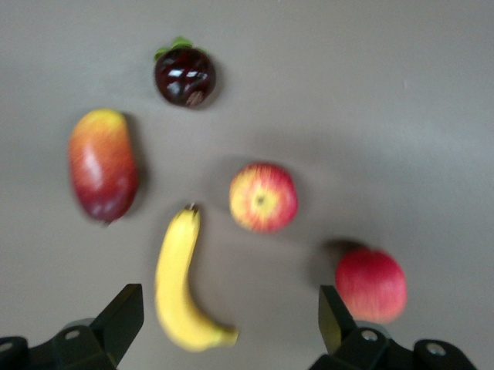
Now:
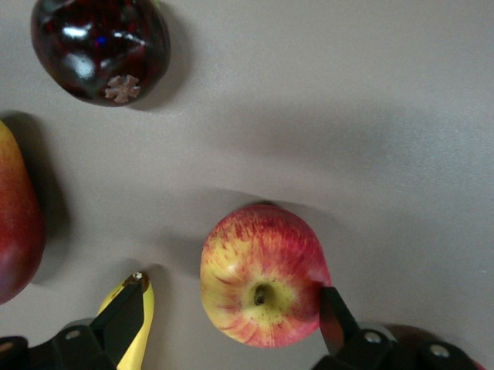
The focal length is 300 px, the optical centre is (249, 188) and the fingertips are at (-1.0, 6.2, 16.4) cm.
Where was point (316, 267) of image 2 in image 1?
[289, 189]
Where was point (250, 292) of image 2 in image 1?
[255, 199]
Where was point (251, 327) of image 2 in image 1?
[256, 214]
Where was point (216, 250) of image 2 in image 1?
[238, 179]
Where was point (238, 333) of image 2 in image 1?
[249, 217]
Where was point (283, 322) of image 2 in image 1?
[272, 213]
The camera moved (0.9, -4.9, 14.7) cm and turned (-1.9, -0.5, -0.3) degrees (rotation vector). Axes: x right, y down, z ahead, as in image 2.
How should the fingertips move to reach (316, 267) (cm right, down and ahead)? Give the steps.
Match in image 1: (289, 189)
Lens distortion: small
Without the rotation = (289, 189) rotated by (1.9, 0.5, 0.3) degrees = (292, 179)
Parallax in y = 179 - 267 = -88 px
Pixels from centre = 179 - 188 = -9 px
Depth = (focal length * move down - pixels from centre * move ahead) / parallax = (300 * (-4.9) - (-9) * 14.7) / (-88) = (-1470 - (-132.3)) / (-88) = -1337.7 / (-88) = 15.2 cm
Right of the camera = (x - centre x) * depth / focal length = (316 - 249) * 15.2 / 300 = 3.4 cm
Down from the camera = (y - centre y) * depth / focal length = (267 - 188) * 15.2 / 300 = 4.0 cm
From the fingertips = (right, down, depth) - fingertips = (3.4, 4.0, 15.2) - (-1.0, 6.2, 16.4) = (4.4, -2.2, -1.2) cm
Between the fingers? no
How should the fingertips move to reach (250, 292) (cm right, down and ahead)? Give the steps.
Match in image 1: (255, 199)
Lens distortion: small
Without the rotation = (255, 199) rotated by (1.9, 0.5, 0.3) degrees = (258, 189)
Parallax in y = 189 - 292 = -103 px
Pixels from centre = 189 - 188 = 1 px
Depth = (focal length * move down - pixels from centre * move ahead) / parallax = (300 * (-4.9) - 1 * 14.7) / (-103) = (-1470 - 14.7) / (-103) = -1484.7 / (-103) = 14.4 cm
Right of the camera = (x - centre x) * depth / focal length = (250 - 249) * 14.4 / 300 = 0.0 cm
Down from the camera = (y - centre y) * depth / focal length = (292 - 188) * 14.4 / 300 = 5.0 cm
From the fingertips = (right, down, depth) - fingertips = (0.0, 5.0, 14.4) - (-1.0, 6.2, 16.4) = (1.0, -1.2, -2.0) cm
Between the fingers? maybe
